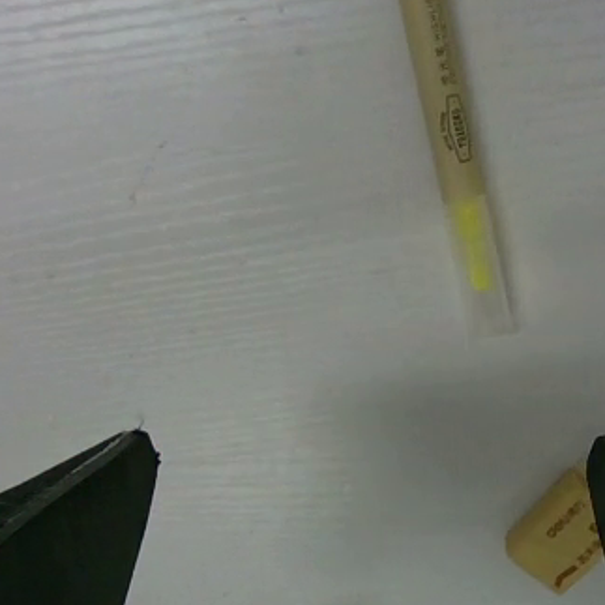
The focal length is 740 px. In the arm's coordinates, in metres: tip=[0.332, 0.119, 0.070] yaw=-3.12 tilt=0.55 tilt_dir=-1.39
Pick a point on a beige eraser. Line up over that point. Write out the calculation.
Beige eraser: pixel (553, 542)
Going straight down, the gripper lands at: (392, 345)
Gap right in the image ≈ 0.048 m
Gap up in the image ≈ -0.056 m
Image right, in the arm's axes = (cos(yaw), sin(yaw)) = (cos(-3.12), sin(-3.12)) = (-1.000, -0.022)
Image up, in the arm's axes = (-sin(yaw), cos(yaw)) = (0.022, -1.000)
Move = gap right × image right + gap up × image up = 0.048 × (-1.000, -0.022) + (-0.056) × (0.022, -1.000) = (-0.049, 0.055) m
New position = tip + move = (0.332, 0.119) + (-0.049, 0.055) = (0.283, 0.174) m
Distance to move = √((-0.049)² + 0.055²) = 0.074 m
Lined up before moving (within 0.02 m)? 0.074 ≥ 0.02, so no
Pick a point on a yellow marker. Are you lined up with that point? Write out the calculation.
Yellow marker: pixel (433, 59)
Going straight down, the gripper lands at: (392, 345)
Gap right in the image ≈ 0.010 m
Gap up in the image ≈ 0.078 m
Image right, in the arm's axes = (cos(yaw), sin(yaw)) = (cos(-3.12), sin(-3.12)) = (-1.000, -0.022)
Image up, in the arm's axes = (-sin(yaw), cos(yaw)) = (0.022, -1.000)
Move = gap right × image right + gap up × image up = 0.010 × (-1.000, -0.022) + 0.078 × (0.022, -1.000) = (-0.008, -0.078) m
New position = tip + move = (0.332, 0.119) + (-0.008, -0.078) = (0.324, 0.041) m
Distance to move = √((-0.008)² + (-0.078)²) = 0.078 m
Lined up (within 0.02 m)? 0.078 ≥ 0.02, so no
